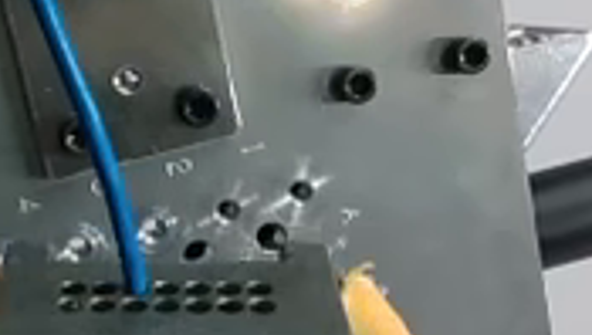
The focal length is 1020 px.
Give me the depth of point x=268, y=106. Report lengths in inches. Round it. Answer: 10in
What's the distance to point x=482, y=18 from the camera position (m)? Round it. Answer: 0.27m
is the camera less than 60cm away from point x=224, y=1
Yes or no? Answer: Yes
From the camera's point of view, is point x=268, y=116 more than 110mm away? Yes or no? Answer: Yes
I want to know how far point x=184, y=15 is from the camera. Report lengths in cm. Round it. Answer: 25cm
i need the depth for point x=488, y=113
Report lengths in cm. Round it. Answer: 28cm
